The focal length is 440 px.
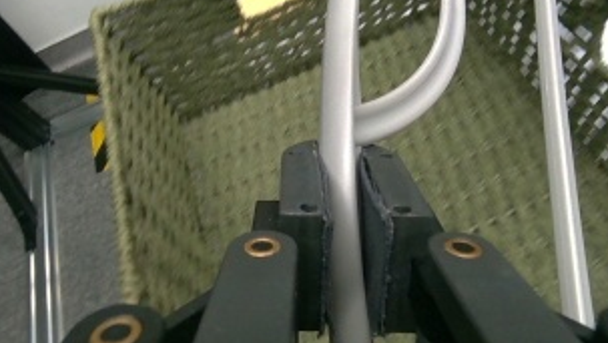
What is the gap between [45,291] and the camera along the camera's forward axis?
1007 millimetres

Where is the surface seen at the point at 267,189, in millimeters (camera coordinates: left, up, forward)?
(26, -13, 313)

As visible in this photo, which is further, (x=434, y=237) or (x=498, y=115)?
(x=498, y=115)

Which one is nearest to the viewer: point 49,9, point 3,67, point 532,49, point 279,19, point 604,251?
point 604,251

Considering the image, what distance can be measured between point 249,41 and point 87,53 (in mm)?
1264

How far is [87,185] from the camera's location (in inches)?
44.46

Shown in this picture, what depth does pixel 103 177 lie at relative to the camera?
1.131 meters

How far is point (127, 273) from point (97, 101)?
1.228 metres

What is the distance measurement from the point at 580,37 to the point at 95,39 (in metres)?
0.276

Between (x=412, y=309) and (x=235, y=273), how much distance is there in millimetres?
33

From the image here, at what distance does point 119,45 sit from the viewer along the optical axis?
0.920ft

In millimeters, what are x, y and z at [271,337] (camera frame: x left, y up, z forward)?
(4, -20, 53)

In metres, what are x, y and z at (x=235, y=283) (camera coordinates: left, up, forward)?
(0.010, -0.016, 0.062)

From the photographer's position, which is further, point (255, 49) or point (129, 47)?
point (255, 49)

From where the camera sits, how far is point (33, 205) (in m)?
1.118

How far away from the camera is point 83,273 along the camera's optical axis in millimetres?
1012

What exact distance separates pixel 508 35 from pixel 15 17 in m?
1.377

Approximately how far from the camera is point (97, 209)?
1.088 meters

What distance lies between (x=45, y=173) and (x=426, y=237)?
1317 millimetres

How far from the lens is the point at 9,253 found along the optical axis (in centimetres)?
107.5

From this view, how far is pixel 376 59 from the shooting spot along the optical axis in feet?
1.144

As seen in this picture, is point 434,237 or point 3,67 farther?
point 3,67

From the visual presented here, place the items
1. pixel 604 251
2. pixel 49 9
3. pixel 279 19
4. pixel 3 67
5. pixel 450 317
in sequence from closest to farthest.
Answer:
pixel 450 317 → pixel 604 251 → pixel 279 19 → pixel 3 67 → pixel 49 9
